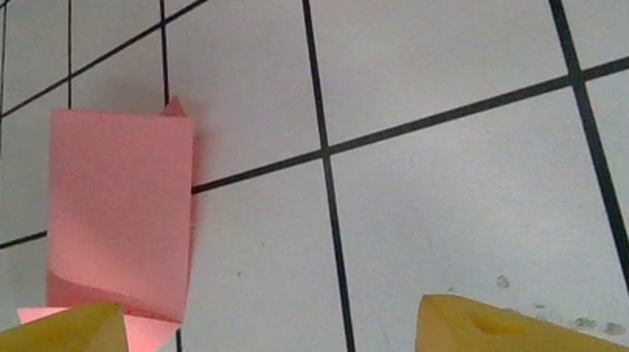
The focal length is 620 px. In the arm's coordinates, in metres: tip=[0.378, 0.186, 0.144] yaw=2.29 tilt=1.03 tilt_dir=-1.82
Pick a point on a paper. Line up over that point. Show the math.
Paper: at (121, 168)
Where the gripper would land: (564, 315)
Offset right in the image ≈ -0.198 m
Offset up in the image ≈ 0.074 m
Image right, in the arm's axes = (cos(yaw), sin(yaw)) = (cos(2.29), sin(2.29)) = (-0.659, 0.752)
Image up, in the arm's axes = (-sin(yaw), cos(yaw)) = (-0.752, -0.659)
Move = offset right × image right + offset up × image up = -0.198 × (-0.659, 0.752) + 0.074 × (-0.752, -0.659) = (0.075, -0.198) m
New position = tip + move = (0.378, 0.186) + (0.075, -0.198) = (0.453, -0.012) m
Distance to move = √(0.075² + (-0.198)²) = 0.212 m
Lined up before the move (within 0.02 m)? 0.212 ≥ 0.02, so no
